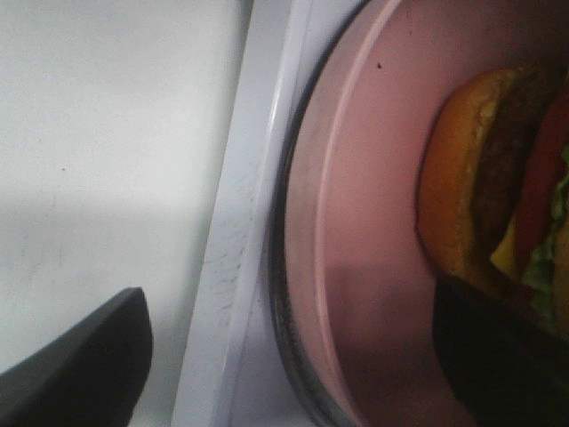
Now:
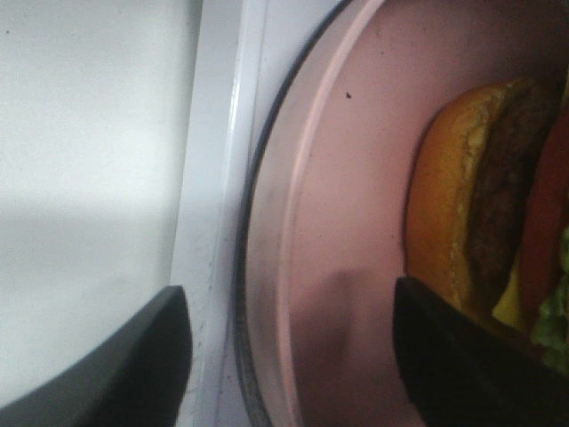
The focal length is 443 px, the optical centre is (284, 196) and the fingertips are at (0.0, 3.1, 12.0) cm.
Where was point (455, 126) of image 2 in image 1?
[470, 99]
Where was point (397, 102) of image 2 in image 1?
[421, 78]
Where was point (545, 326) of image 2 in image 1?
[535, 270]
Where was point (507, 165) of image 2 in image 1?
[512, 133]
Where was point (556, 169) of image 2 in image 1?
[554, 133]
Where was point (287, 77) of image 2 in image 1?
[330, 43]
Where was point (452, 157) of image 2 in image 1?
[466, 125]
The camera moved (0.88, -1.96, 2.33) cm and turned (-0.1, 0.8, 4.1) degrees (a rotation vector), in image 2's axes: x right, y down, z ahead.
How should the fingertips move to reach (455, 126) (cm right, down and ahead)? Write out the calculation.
Same point in image 1: (470, 99)
Lens distortion: small
With the camera's turn undone = (470, 99) rotated by (0.1, -0.8, -4.1) degrees = (455, 86)
Shift in y = 86 − 126 = -40 px
Pixels from centre = 86 − 196 = -110 px
Depth = (focal length × move down − pixels from centre × move ahead) / shift = (443 × (-1.96) − (-110) × 2.33) / (-40) = (-868.28 − (-256.3)) / (-40) = -611.98 / (-40) = 15.3 cm
Right of the camera = (x − centre x) × depth / focal length = (455 − 284) × 15.3 / 443 = 5.9 cm
Down from the camera = (y − centre y) × depth / focal length = (126 − 196) × 15.3 / 443 = -2.4 cm
From the fingertips = (right, down, depth) − fingertips = (5.9, -2.4, 15.3) − (0.0, 3.1, 12.0) = (5.9, -5.5, 3.3) cm
Between the fingers? no
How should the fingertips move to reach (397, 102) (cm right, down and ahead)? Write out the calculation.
Same point in image 1: (421, 78)
Lens distortion: small
With the camera's turn undone = (421, 78) rotated by (0.1, -0.8, -4.1) degrees = (406, 68)
Shift in y = 68 − 102 = -34 px
Pixels from centre = 68 − 196 = -128 px
Depth = (focal length × move down − pixels from centre × move ahead) / shift = (443 × (-1.96) − (-128) × 2.33) / (-34) = (-868.28 − (-298.24)) / (-34) = -570.04 / (-34) = 16.8 cm
Right of the camera = (x − centre x) × depth / focal length = (397 − 284) × 16.8 / 443 = 4.3 cm
Down from the camera = (y − centre y) × depth / focal length = (102 − 196) × 16.8 / 443 = -3.6 cm
From the fingertips = (right, down, depth) − fingertips = (4.3, -3.6, 16.8) − (0.0, 3.1, 12.0) = (4.3, -6.7, 4.8) cm
Between the fingers? no
